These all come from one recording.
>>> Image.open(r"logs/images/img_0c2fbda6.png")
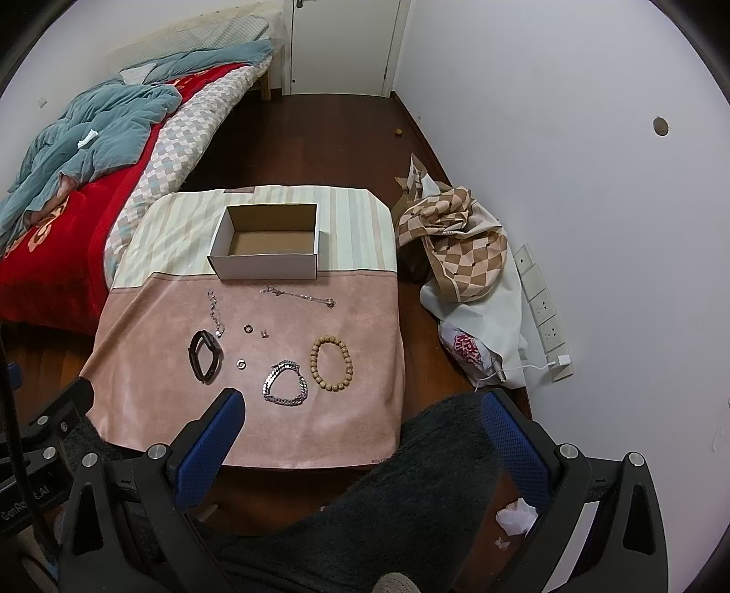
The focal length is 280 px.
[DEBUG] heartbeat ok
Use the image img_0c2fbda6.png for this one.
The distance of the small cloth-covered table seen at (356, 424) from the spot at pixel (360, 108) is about 220.5 centimeters.
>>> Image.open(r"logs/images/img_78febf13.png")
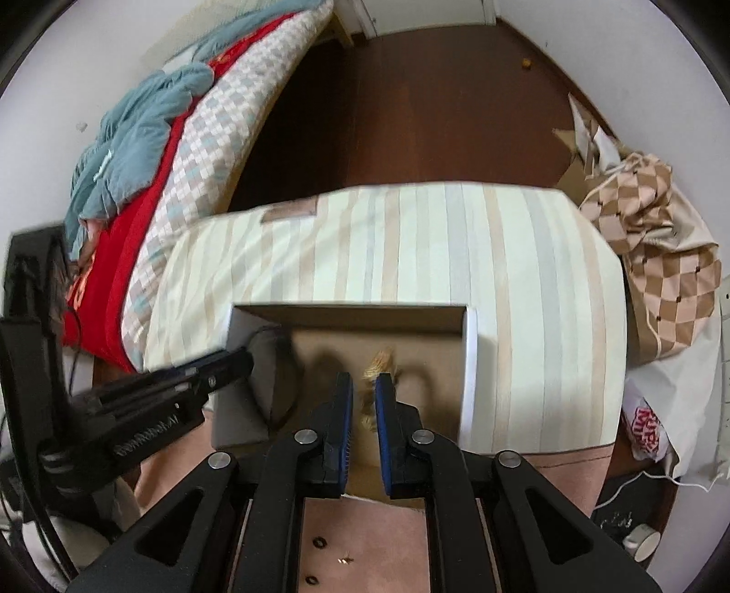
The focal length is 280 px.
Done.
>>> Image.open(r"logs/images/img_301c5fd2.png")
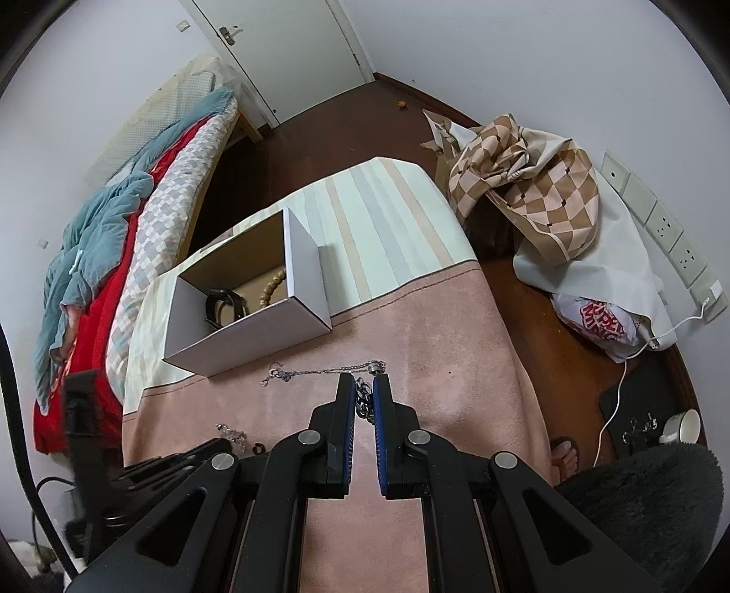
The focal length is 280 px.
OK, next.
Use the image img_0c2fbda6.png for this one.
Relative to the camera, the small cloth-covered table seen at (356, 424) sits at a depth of 37.6 centimeters.
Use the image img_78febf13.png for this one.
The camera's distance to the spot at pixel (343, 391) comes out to 10.5 centimeters.
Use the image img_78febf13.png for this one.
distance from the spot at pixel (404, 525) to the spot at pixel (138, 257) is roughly 54.4 centimeters
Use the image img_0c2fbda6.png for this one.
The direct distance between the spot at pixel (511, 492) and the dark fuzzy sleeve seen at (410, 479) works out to 79.1 centimeters.
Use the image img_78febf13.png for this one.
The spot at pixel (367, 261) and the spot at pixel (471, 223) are 10.1 centimeters apart.
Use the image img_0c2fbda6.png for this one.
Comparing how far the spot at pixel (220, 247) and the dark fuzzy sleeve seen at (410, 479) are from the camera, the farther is the spot at pixel (220, 247).
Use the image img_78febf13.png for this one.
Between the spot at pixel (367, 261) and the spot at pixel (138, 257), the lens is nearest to the spot at pixel (367, 261).
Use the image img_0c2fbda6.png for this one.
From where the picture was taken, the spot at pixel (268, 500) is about 65.5 centimeters away.
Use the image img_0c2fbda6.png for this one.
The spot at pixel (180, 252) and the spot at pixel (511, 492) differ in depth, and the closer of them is the spot at pixel (180, 252).
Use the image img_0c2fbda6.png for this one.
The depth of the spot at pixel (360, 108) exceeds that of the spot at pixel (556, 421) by 111.3 centimeters.
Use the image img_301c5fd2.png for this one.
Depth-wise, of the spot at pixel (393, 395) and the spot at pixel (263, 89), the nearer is the spot at pixel (393, 395).
